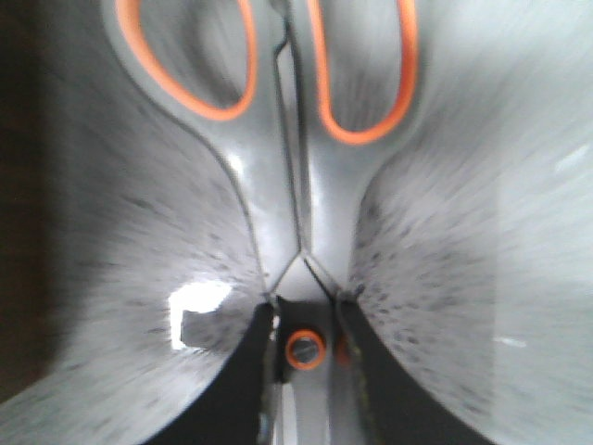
Operator: Guess how far the spot at pixel (x=281, y=237) is from the lens. Answer in centimetres. Digits only.
Robot: 10.6
Operator: Taking depth into account, what's the distance between the spot at pixel (x=379, y=85) and the spot at pixel (x=248, y=285) (centimetres)? Digits only.
Robot: 9.2
Operator: What's the camera's distance to the spot at pixel (x=62, y=22) (centimetres)? Digits only.
Robot: 16.7
Operator: Could you estimate how far the spot at pixel (x=24, y=351) is from the camera (centimetres)? Digits only.
Robot: 15.0
Operator: What's the z-distance of the spot at pixel (x=270, y=325) from the camera (centimetres)? Digits only.
Robot: 9.9
Operator: Tell me the distance from the viewpoint to the spot at pixel (x=523, y=168). Answer in centimetres. Digits only.
Robot: 17.3
